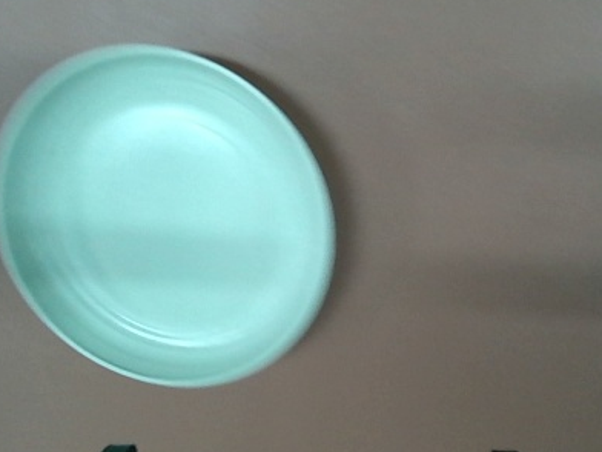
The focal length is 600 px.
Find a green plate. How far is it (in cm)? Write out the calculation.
Pixel: (163, 211)
Opposite edges: (32, 86), (293, 347)
Span in pixels = sqrt((293 - 32)^2 + (347 - 86)^2) = 369 px
Actual span ≈ 20.4 cm
Depth = focal length * actual span / span in pixels = 600 * 20.4 / 369 = 33.2 cm
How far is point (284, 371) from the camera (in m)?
0.390
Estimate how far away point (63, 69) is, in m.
0.317
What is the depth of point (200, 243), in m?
0.361
